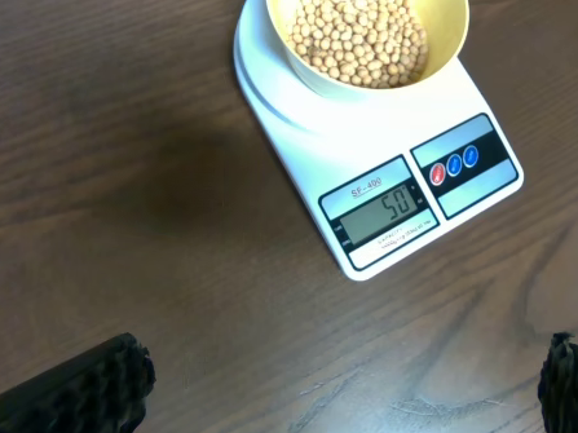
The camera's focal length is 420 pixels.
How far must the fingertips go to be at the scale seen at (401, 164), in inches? 8.1
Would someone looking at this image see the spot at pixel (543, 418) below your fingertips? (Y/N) Y
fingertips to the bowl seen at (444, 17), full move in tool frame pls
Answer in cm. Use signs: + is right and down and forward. (5.9, -7.0, 22.5)
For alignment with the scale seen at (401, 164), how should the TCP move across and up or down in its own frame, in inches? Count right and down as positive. (1.4, 0.9)
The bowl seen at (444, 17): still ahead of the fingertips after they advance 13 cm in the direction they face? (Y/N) Y
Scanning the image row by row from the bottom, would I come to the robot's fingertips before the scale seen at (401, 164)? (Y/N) Y
